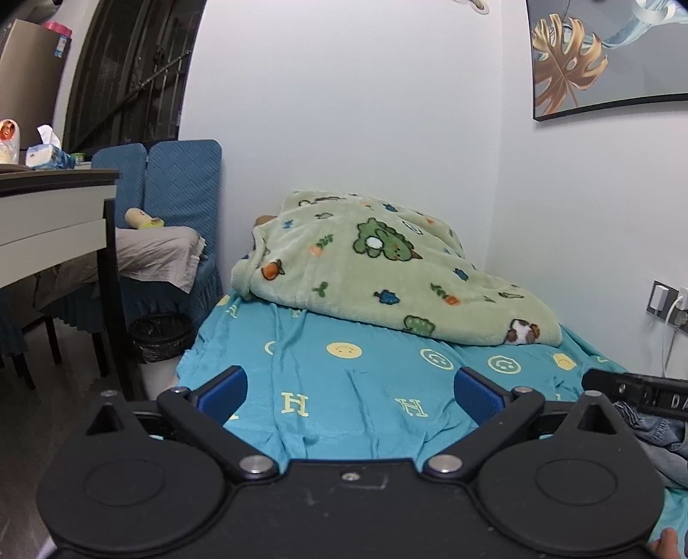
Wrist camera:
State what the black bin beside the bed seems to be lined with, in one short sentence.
It seems to be lined with a thin black plastic bag.
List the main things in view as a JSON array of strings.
["bed", "blue sheet", "pale green blanket", "blue-covered chairs", "table", "tissue pack", "trash bin", "framed picture", "wall socket", "denim garment", "black gripper"]
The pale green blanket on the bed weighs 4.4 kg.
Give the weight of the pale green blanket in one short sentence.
The pale green blanket weighs 4.4 kg.
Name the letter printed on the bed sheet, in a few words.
A yellow letter H
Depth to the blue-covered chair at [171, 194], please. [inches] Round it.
45 in.
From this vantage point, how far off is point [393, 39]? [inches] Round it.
Approximately 44 in.
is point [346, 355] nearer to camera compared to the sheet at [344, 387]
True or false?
False.
